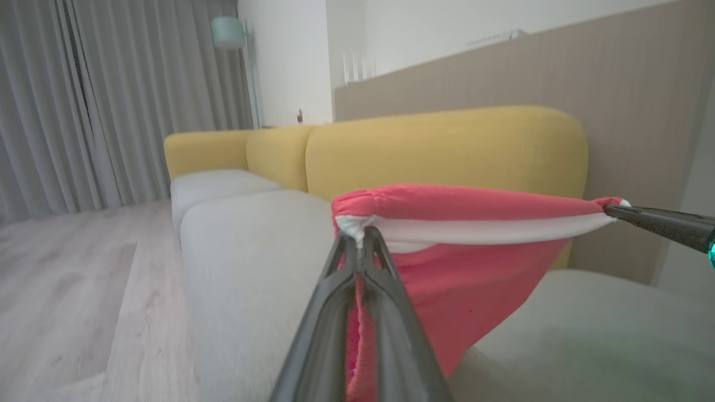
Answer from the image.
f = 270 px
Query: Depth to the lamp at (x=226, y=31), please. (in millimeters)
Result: 2351 mm
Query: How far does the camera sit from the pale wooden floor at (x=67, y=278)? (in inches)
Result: 49.2 in
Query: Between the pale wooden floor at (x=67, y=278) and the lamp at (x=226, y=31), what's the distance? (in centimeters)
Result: 223.6 cm
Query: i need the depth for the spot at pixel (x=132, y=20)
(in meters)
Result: 2.363 m
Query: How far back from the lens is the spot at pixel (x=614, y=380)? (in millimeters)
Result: 273 mm
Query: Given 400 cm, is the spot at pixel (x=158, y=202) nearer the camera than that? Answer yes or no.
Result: yes
